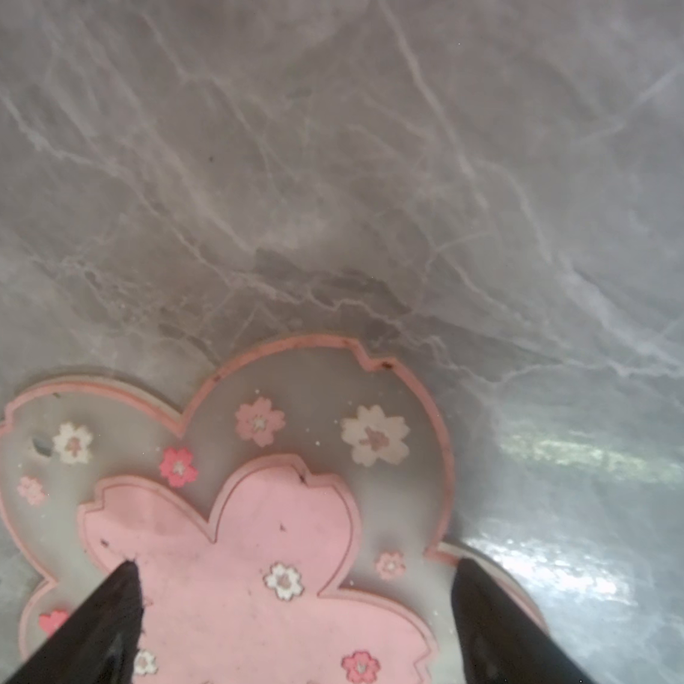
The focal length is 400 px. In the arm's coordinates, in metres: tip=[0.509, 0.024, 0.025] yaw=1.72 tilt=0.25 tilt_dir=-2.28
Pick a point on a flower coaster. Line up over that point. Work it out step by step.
Flower coaster: at (272, 499)
Where the gripper would land: (299, 555)
Error right in the picture: about -0.007 m
Error up in the picture: about 0.015 m
Picture right, in the arm's axes = (cos(yaw), sin(yaw)) = (cos(1.72), sin(1.72)) = (-0.149, 0.989)
Picture up, in the arm's axes = (-sin(yaw), cos(yaw)) = (-0.989, -0.149)
Move = error right * picture right + error up * picture up = -0.007 * (-0.149, 0.989) + 0.015 * (-0.989, -0.149) = (-0.014, -0.009) m
Target = tip + move = (0.509, 0.024) + (-0.014, -0.009) = (0.495, 0.015) m
Length of the move = sqrt((-0.014)^2 + (-0.009)^2) = 0.017 m
Lined up before the move (within 0.02 m)? 0.017 < 0.02, so yes
